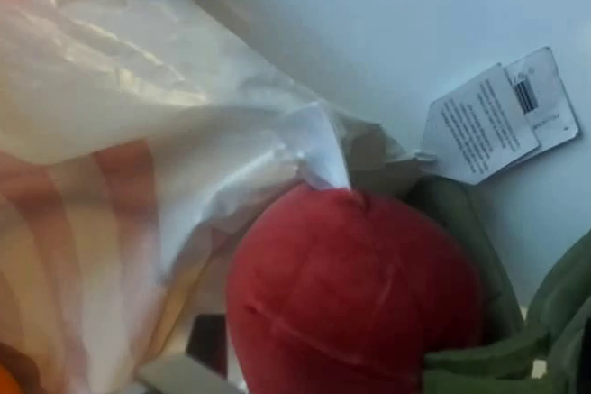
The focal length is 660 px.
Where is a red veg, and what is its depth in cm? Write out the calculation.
Pixel: (350, 297)
Opposite edges: (246, 233), (423, 369)
Apparent span = √((423 − 246)² + (369 − 233)²) = 223 px
Physical span ≈ 6.5 cm
Depth = focal length × physical span / apparent span = 660 × 6.5 / 223 = 19.2 cm
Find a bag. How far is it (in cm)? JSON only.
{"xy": [17, 189], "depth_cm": 24.3}
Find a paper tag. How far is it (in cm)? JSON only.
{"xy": [486, 125], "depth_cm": 22.5}
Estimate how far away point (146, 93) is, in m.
0.188
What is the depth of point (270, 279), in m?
0.186
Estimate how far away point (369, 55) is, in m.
0.221
